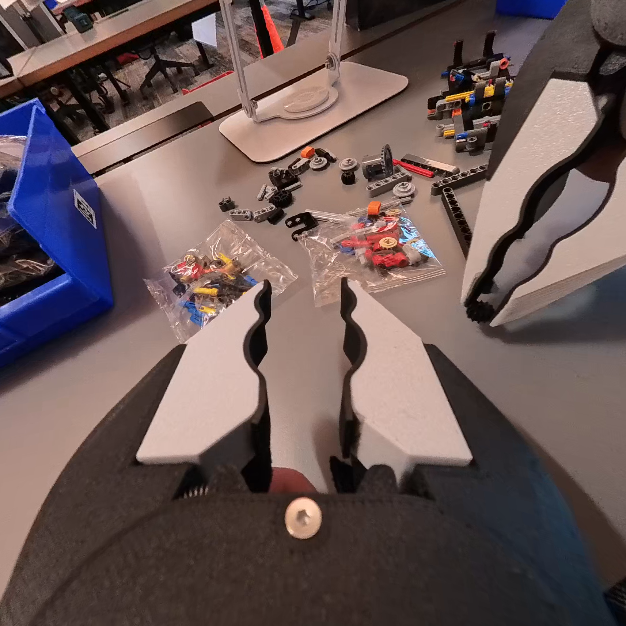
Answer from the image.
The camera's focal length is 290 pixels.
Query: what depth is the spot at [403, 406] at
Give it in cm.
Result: I'd say 7.3 centimeters.
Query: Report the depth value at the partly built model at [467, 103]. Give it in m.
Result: I'd estimate 0.299 meters.
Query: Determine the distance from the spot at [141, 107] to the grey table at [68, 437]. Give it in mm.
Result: My estimate is 3903 millimeters.
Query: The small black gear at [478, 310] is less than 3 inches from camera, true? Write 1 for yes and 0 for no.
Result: 0
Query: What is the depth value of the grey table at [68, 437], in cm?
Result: 19.7 centimeters or so.
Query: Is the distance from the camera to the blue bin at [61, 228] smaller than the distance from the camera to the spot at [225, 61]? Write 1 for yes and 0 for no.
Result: 1
